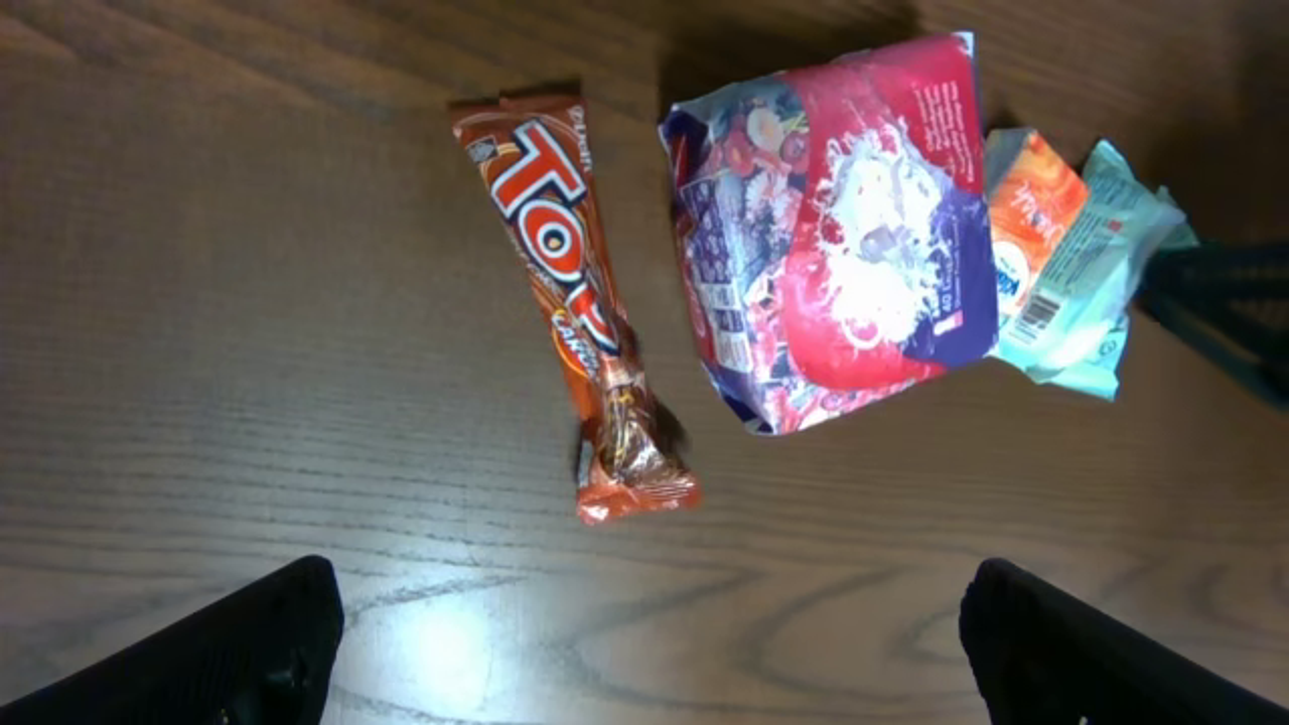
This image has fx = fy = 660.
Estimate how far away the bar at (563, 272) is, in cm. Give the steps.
Physical size ≈ 17.6 cm
Endpoints: (510, 89), (634, 512)
Apparent size = √((634 - 510)² + (512 - 89)²) = 441 px
Distance from the camera = focal length · physical size / apparent size = 660 · 17.6 / 441 = 26.3 cm
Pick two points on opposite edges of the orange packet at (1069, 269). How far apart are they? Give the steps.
Physical size ≈ 12.5 cm
Endpoints: (1050, 383), (1090, 151)
Apparent size = √((1090 - 1050)² + (383 - 151)²) = 235 px
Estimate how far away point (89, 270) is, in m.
0.221
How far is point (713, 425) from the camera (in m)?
0.304
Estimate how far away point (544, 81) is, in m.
0.254
